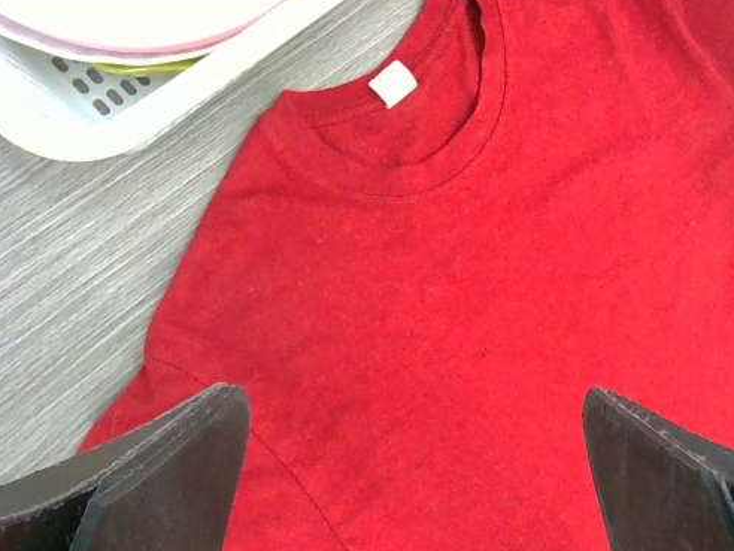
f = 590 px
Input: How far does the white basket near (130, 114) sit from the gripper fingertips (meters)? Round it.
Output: 0.18 meters
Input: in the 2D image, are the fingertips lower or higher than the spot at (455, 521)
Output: higher
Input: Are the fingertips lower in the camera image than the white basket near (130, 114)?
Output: yes
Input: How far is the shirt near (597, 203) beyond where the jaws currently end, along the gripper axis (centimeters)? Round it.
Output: 25 centimeters
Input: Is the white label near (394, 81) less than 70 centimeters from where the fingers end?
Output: yes
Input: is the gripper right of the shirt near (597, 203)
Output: no
